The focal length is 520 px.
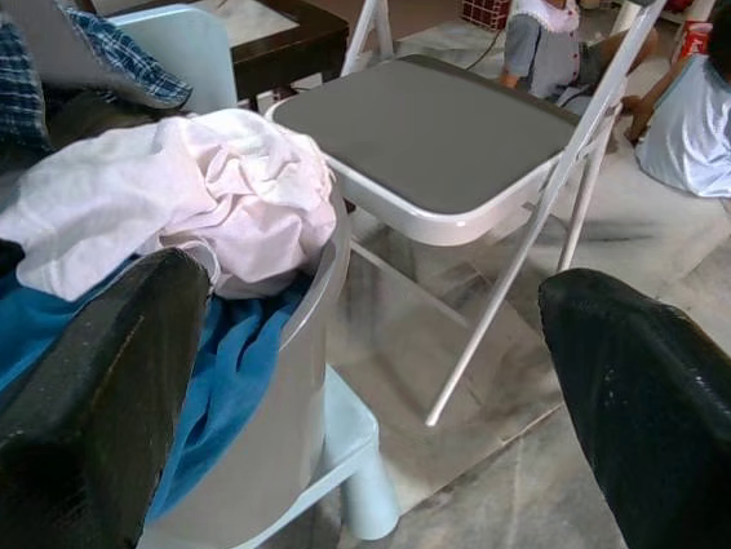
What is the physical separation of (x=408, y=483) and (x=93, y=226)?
711 millimetres

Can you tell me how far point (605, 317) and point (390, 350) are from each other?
910 mm

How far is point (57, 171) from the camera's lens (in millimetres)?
241

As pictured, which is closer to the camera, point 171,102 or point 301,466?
point 171,102

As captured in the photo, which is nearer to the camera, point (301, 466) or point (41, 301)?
point (41, 301)

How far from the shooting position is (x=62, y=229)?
23.5cm

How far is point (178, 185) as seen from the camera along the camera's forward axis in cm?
25.9

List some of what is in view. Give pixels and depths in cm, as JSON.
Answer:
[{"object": "white cloth", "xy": [195, 196], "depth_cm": 26.3}]

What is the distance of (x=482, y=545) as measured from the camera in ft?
2.51

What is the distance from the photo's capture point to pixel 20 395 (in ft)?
0.20

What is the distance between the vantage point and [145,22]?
1.533ft

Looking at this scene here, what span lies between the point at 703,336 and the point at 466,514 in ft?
2.66

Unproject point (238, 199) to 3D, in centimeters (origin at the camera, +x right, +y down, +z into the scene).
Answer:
(-6.9, -4.0, 28.1)

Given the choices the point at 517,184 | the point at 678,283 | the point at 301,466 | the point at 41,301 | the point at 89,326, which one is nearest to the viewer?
the point at 89,326

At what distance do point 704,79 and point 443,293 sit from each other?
73.7cm

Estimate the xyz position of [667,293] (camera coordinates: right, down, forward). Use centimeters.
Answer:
(60.0, 3.9, 106.1)

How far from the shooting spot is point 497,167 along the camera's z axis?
0.68 m

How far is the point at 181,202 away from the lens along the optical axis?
257 mm
